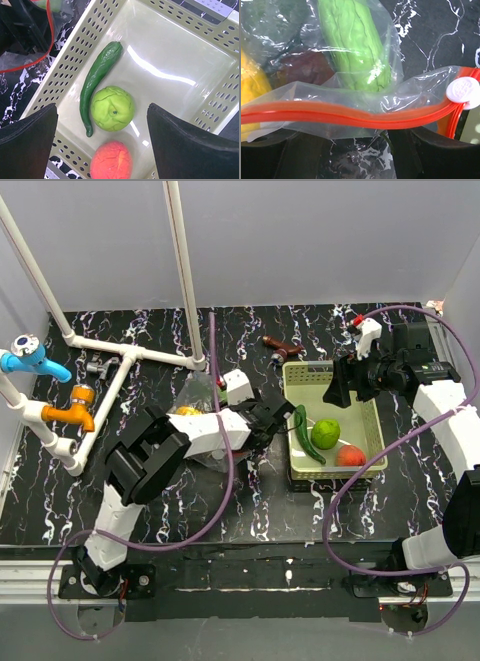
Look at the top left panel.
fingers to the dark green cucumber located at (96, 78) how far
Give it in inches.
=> 6 inches
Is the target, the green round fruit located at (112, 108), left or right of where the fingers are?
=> right
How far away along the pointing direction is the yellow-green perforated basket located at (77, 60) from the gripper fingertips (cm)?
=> 13 centimeters
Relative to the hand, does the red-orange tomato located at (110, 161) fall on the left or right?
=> right
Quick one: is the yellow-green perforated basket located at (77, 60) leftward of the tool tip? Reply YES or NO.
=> YES
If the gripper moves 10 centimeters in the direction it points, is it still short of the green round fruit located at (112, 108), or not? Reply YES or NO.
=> NO
